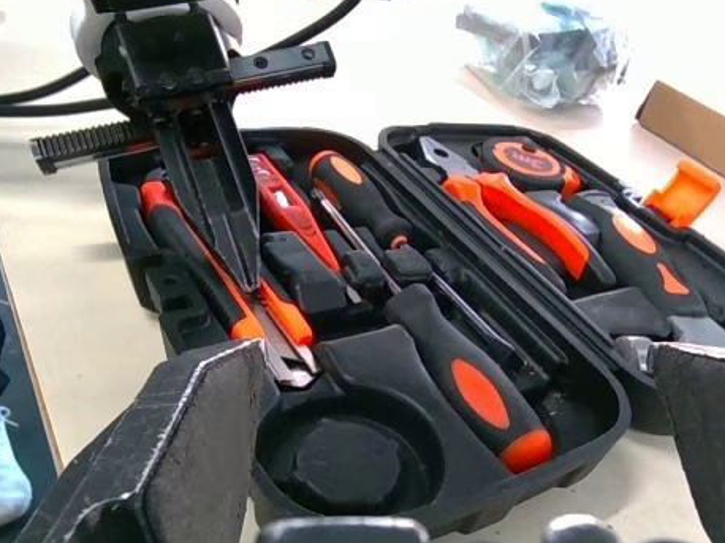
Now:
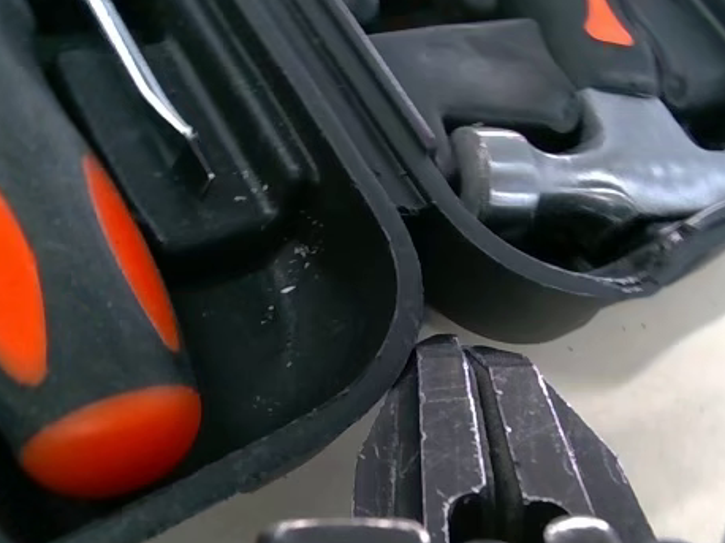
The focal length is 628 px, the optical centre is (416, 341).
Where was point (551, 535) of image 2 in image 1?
on the gripper
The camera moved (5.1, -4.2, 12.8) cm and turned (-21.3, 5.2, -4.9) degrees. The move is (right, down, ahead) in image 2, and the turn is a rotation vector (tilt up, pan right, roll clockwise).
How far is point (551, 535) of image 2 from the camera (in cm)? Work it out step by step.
Match in image 1: it moves with the camera, so can't triangulate
Depth by eye ≈ 5.4 cm
